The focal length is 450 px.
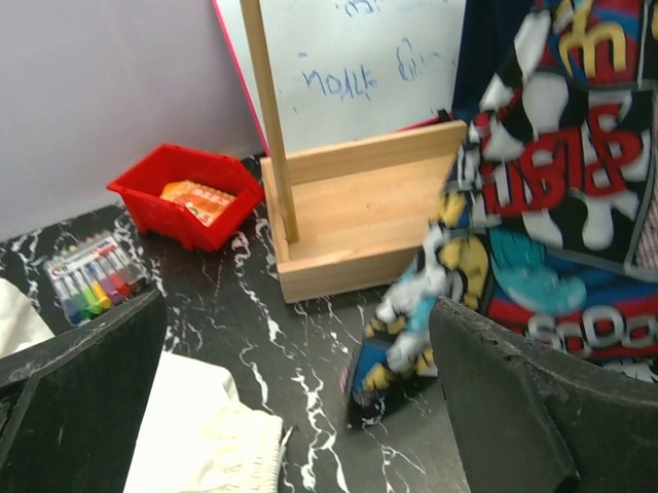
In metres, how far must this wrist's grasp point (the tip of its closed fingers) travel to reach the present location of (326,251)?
0.416

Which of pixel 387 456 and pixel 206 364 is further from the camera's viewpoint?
pixel 206 364

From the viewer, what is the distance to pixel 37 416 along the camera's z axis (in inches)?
2.92

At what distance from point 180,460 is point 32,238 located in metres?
0.476

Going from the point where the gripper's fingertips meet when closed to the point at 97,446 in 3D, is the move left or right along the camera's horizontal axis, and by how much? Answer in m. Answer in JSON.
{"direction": "left", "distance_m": 0.041}

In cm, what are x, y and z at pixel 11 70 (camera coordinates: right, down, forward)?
(-42.1, -23.4, 55.9)

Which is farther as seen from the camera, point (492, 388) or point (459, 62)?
point (459, 62)

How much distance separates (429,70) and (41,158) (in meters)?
0.610

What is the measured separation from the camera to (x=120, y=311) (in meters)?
0.116

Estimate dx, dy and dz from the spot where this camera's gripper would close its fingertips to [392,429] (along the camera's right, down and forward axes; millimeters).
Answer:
(68, 146, 254)

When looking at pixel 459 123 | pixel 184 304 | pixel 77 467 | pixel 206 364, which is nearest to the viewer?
pixel 77 467

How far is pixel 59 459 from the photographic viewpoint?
81 millimetres

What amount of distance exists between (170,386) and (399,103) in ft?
1.762

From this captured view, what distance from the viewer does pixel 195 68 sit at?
671mm

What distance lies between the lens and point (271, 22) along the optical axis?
2.118 ft

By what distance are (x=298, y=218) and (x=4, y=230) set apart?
0.462 m

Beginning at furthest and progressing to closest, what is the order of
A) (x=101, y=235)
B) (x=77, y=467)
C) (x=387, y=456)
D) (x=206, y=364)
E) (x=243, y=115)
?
1. (x=243, y=115)
2. (x=101, y=235)
3. (x=206, y=364)
4. (x=387, y=456)
5. (x=77, y=467)

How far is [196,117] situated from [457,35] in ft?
1.432

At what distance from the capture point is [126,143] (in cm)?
68.1

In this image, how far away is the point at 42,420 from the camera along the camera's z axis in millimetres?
76

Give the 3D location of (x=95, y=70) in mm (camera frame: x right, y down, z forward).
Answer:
(-332, -250, 608)

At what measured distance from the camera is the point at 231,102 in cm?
72.5

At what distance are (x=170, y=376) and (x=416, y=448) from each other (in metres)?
0.240

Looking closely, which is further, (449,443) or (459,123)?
(459,123)

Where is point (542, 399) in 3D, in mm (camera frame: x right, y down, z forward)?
(38, 28, 82)

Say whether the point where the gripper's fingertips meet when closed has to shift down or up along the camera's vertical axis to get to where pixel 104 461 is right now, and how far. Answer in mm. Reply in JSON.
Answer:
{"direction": "down", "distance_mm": 31}

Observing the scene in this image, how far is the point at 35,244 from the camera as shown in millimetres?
631
